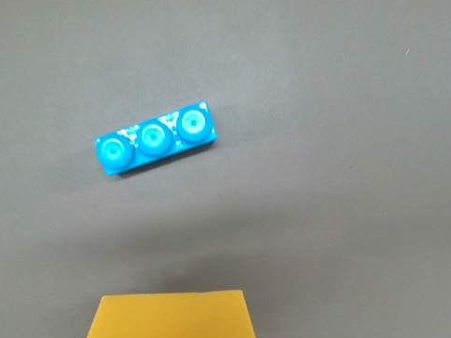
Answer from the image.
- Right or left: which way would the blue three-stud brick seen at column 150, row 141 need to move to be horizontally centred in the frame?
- Right.
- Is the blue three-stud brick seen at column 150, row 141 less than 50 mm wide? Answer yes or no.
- Yes.
